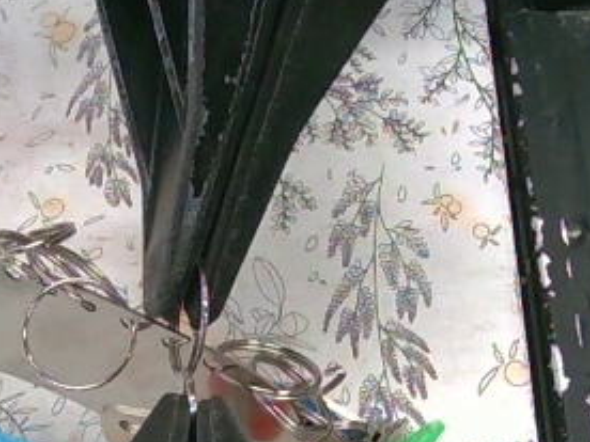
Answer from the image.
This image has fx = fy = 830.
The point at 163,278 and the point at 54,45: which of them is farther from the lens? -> Of the point at 163,278 and the point at 54,45, the more distant from the viewpoint is the point at 54,45.
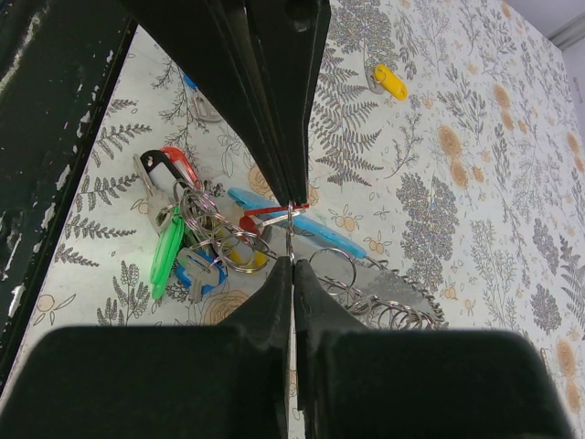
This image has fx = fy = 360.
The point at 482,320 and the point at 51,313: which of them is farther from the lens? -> Of the point at 482,320 and the point at 51,313, the more distant from the viewpoint is the point at 482,320.
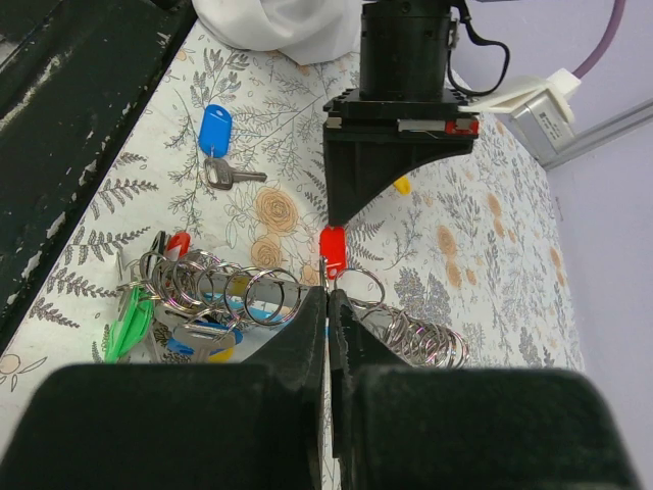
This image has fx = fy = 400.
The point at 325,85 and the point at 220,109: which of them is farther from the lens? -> Of the point at 325,85 and the point at 220,109, the more distant from the viewpoint is the point at 325,85.
